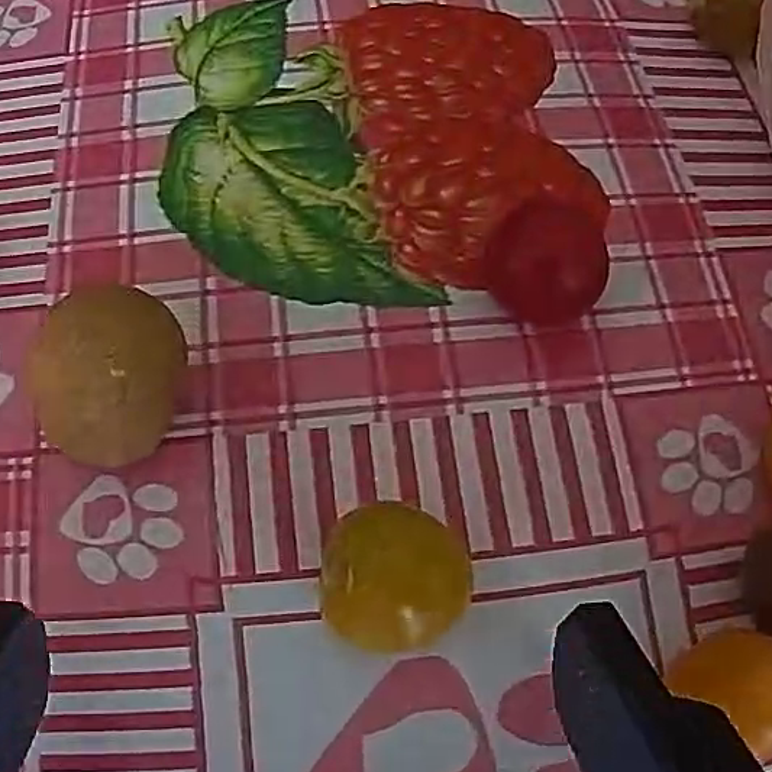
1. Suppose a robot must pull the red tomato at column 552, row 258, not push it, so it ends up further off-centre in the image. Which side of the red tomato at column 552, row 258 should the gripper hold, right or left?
right
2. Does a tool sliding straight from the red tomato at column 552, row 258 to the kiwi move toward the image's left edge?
yes
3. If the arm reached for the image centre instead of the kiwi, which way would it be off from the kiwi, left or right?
right
